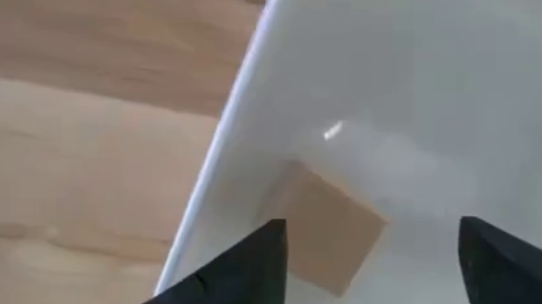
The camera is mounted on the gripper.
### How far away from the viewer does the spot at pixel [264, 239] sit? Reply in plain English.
Approximately 92 mm.

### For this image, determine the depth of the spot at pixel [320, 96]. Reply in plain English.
Depth: 157 mm.

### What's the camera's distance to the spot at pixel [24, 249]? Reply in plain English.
Somewhere near 148 mm.

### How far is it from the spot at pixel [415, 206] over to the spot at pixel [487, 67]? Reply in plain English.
Roughly 65 mm in a straight line.

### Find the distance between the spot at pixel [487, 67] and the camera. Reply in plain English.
Estimated at 165 mm.

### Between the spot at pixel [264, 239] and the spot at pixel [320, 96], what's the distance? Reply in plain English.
Around 78 mm, point to point.

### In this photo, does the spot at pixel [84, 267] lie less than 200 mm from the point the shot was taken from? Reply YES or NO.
YES

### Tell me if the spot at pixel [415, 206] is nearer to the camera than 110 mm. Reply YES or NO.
NO

